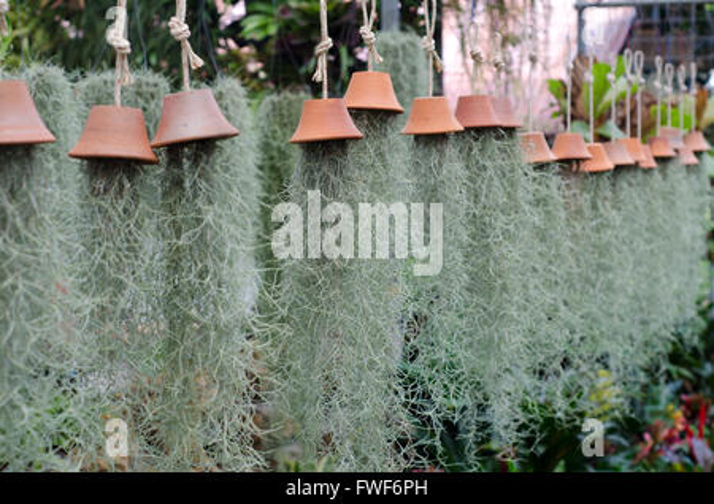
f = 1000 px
- What distance separates the rope near (568, 80) from the camera?
[a] 2.28m [b] 3.92m
- [a]
- Now find how far the hanging gray-green moss near (121, 289) is from the terracotta pot near (115, 135).
[a] 0.11m [b] 0.22m [c] 0.06m
- [b]
